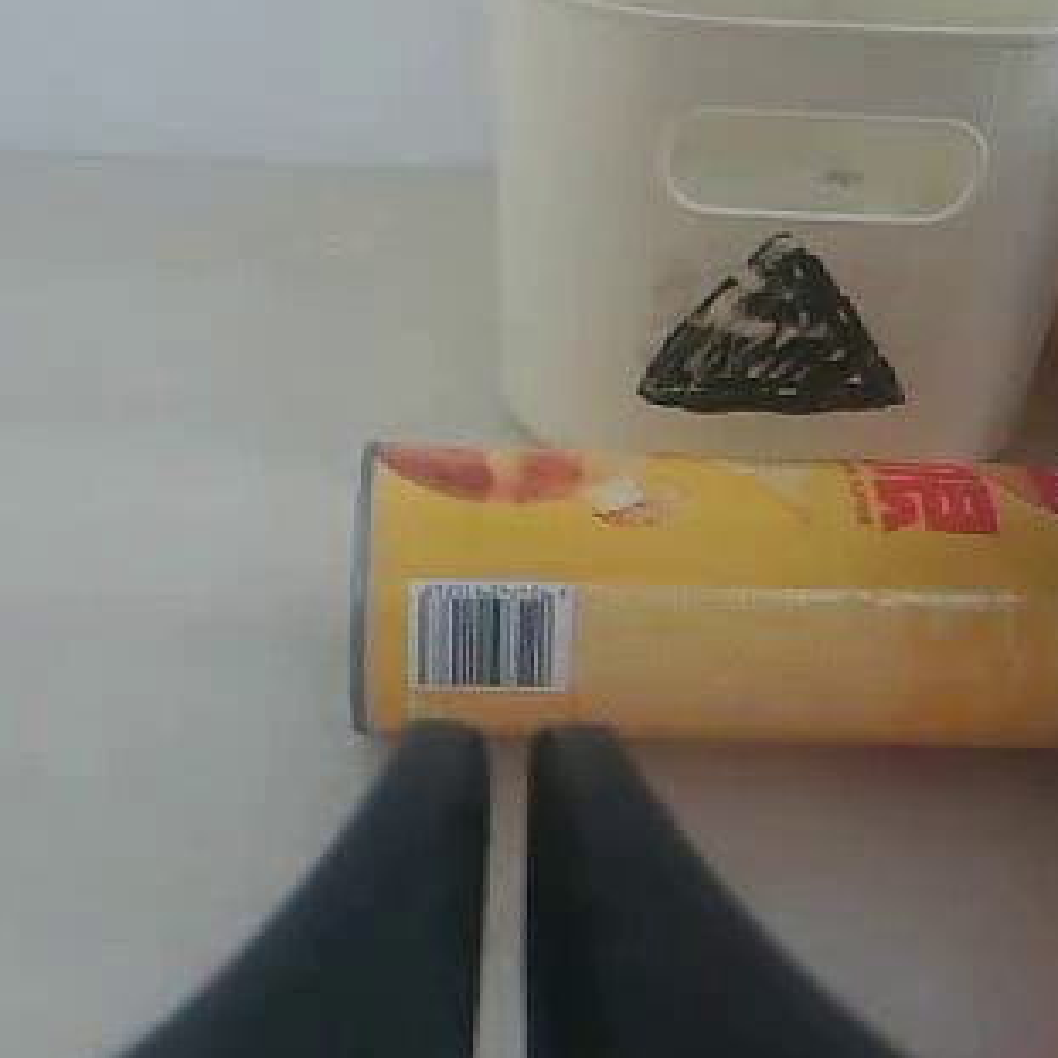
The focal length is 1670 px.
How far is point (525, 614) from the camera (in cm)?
33.3
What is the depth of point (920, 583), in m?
0.341
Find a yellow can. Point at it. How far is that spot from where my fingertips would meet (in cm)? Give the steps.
Where the fingertips would meet: pixel (553, 899), depth ≈ 12.0 cm
Yellow can: pixel (780, 610), depth ≈ 33.8 cm
Ahead = object depth − fingertip depth = 33.8 − 12.0 = 21.8 cm
Right of the fingertips ≈ 4.9 cm
Down from the fingertips ≈ 0.0 cm
Distance = √(ahead² + right² + down²) = √(21.8² + 4.9² + 0.0²) = 22.3 cm
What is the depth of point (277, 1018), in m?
0.076
